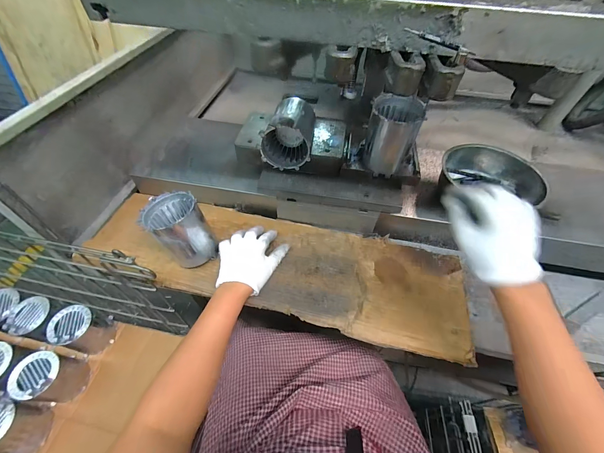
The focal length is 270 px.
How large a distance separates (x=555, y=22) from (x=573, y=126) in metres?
1.096

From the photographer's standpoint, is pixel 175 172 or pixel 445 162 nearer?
pixel 445 162

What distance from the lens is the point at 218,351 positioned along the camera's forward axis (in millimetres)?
389

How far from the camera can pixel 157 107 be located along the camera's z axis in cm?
70.7

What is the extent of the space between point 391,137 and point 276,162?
0.219m

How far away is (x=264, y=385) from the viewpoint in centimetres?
53.6

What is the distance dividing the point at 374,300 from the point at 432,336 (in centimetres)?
10.4

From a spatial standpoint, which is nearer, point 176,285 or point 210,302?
point 210,302

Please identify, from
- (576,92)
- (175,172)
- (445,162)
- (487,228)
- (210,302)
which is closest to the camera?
(487,228)

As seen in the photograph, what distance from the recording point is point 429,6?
0.790ft

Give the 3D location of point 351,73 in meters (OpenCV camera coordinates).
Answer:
(0.052, -0.160, 0.284)

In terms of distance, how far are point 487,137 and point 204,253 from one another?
986mm

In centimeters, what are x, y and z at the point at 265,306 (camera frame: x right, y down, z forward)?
(-6.4, 14.1, 47.6)

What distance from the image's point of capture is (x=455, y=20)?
0.245 meters

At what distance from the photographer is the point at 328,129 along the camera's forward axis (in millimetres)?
571

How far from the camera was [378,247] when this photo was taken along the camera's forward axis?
55.7 cm

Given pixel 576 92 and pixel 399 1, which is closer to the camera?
pixel 399 1

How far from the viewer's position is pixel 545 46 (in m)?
0.249

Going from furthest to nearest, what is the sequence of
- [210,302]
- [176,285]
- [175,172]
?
1. [175,172]
2. [176,285]
3. [210,302]

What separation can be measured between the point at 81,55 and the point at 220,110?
2.690 ft

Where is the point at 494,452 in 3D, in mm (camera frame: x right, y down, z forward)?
(405, 476, 570)

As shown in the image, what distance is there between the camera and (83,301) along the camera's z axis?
0.659m

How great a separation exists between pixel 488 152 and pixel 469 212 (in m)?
0.322
